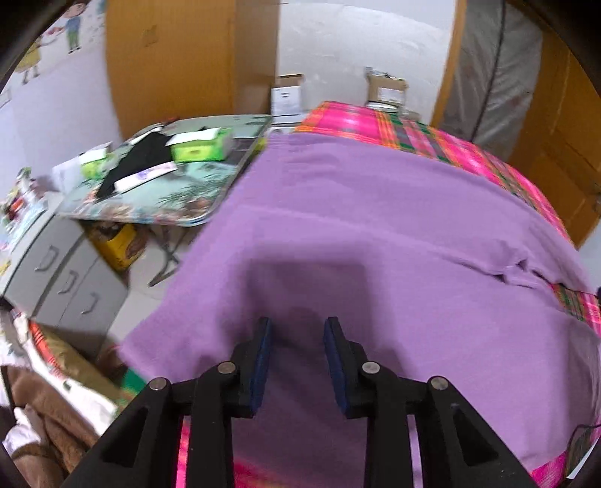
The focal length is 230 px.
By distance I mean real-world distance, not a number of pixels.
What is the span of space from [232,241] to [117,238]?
991mm

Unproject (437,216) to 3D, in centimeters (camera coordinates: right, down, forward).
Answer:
(14.1, -4.8, 20.2)

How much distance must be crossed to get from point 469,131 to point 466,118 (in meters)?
0.111

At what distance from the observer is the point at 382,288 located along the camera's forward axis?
148 mm

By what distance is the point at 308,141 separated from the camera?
27.1 centimetres

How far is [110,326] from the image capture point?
0.766m

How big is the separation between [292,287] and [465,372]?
134 millimetres

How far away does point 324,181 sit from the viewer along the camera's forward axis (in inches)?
8.38

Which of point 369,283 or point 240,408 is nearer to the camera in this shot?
point 240,408

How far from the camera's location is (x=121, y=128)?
882 mm

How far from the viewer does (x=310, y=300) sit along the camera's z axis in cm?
13.9

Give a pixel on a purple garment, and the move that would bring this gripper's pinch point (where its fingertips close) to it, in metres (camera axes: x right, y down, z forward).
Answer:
(368,233), offset (0.055, -0.058, 0.044)

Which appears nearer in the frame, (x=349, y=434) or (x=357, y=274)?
(x=349, y=434)

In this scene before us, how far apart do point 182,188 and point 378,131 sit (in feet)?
1.328

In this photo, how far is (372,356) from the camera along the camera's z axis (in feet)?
0.397

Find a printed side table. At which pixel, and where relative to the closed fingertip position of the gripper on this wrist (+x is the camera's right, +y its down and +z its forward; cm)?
[158,203], offset (-28.2, -15.5, 26.1)

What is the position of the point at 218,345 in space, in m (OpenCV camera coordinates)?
(-0.044, 0.046, 0.116)

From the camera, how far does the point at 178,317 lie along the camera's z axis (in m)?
0.123

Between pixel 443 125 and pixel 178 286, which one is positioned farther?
pixel 443 125
